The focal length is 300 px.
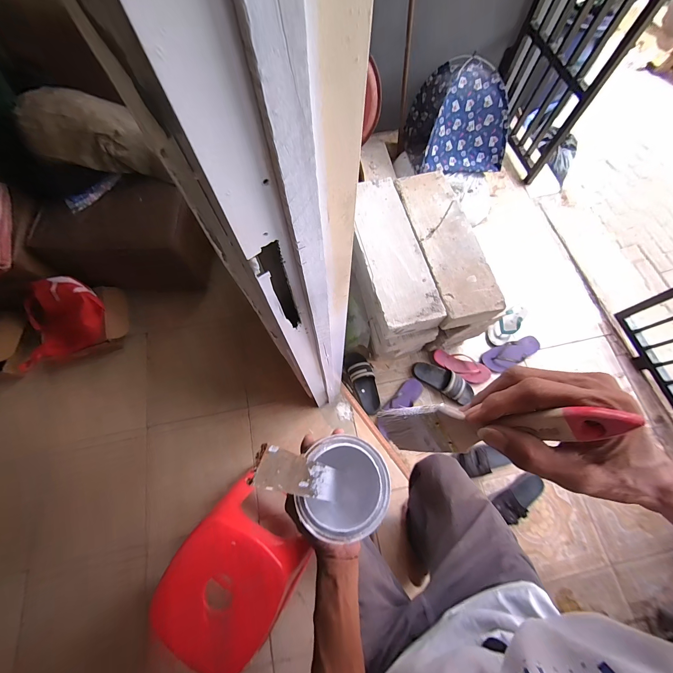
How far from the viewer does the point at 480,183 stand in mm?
1565

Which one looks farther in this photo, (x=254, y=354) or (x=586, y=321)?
(x=586, y=321)

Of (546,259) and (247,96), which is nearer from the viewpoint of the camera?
(247,96)

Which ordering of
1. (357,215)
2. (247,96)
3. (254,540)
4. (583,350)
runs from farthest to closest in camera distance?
(583,350), (357,215), (254,540), (247,96)

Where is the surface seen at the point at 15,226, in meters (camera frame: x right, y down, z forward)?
(-1.156, -0.397, 1.071)

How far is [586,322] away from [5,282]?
8.329 ft

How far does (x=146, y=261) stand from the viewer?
124.1 centimetres

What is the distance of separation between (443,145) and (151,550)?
83.05 inches

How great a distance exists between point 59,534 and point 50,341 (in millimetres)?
725

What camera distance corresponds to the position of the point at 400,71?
1.385m

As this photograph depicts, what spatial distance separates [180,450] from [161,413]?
0.557 ft

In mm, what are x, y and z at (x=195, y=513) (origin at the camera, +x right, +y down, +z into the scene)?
(-519, 649, 1091)

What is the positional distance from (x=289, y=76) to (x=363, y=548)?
69.0cm

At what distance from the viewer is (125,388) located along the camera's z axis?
1.220m

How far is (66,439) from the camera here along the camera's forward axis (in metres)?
1.188

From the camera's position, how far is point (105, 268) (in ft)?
3.965

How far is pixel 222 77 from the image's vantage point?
0.122 metres

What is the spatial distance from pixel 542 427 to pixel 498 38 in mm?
2139

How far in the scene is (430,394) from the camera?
124.4cm

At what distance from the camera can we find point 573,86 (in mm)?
1348

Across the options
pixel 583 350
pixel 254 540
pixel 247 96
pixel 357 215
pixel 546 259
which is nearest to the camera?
pixel 247 96

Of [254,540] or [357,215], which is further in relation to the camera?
[357,215]

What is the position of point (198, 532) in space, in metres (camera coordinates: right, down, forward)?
(-0.311, 0.440, 0.669)
